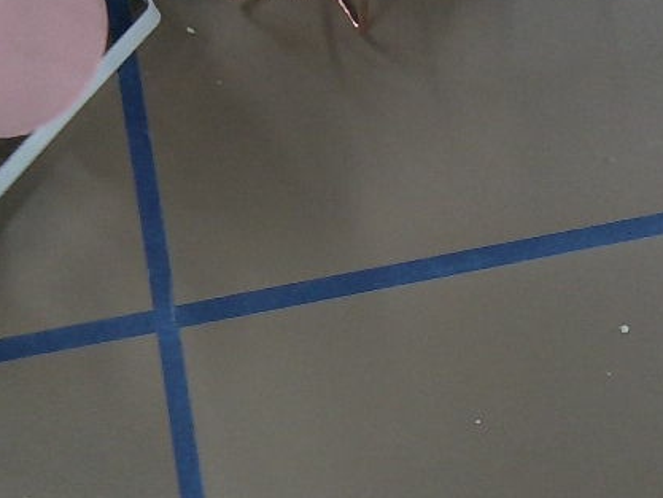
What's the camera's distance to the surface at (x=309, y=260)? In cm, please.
around 32.8 centimeters
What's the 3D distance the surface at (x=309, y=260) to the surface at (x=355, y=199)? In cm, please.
around 3.4 centimeters
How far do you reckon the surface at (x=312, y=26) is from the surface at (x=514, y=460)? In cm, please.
around 21.3 centimeters
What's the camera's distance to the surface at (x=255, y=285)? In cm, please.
around 32.8 centimeters
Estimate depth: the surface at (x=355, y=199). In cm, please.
around 33.0 centimeters
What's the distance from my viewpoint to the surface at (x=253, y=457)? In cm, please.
around 32.2 centimeters
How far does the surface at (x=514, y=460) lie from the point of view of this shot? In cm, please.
around 31.8 centimeters
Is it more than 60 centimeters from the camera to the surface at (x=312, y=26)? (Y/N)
N
